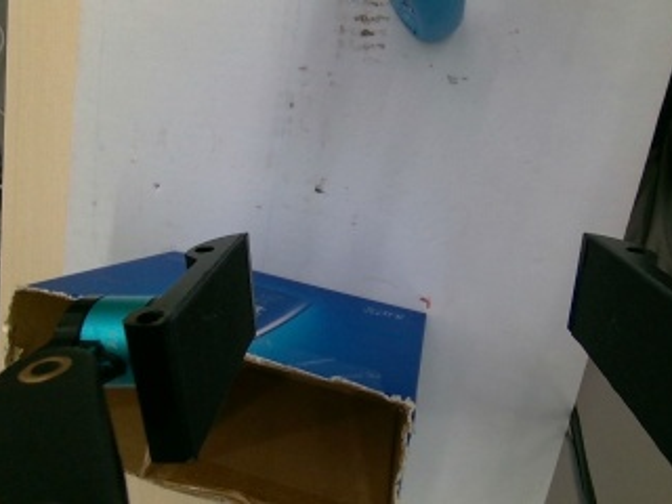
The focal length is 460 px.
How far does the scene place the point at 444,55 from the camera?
362mm

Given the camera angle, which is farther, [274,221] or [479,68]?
[274,221]

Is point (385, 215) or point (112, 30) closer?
point (385, 215)

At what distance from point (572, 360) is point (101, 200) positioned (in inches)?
17.92

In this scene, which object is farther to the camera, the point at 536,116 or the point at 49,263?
the point at 49,263

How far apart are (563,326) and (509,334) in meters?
0.046

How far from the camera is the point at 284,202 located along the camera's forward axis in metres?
0.411

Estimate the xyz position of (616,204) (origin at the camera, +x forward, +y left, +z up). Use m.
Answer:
(0.349, -0.226, 0.038)

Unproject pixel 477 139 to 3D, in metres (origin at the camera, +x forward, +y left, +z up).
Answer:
(0.365, -0.116, 0.092)

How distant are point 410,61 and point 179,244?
10.44 inches

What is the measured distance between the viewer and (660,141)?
0.371 meters

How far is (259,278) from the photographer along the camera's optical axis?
0.409 meters

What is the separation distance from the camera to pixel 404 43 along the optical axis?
36.7 cm

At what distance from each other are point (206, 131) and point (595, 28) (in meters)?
0.332

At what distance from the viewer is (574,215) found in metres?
0.357

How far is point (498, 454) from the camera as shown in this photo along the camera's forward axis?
1.315ft

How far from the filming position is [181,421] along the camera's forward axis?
0.077 metres
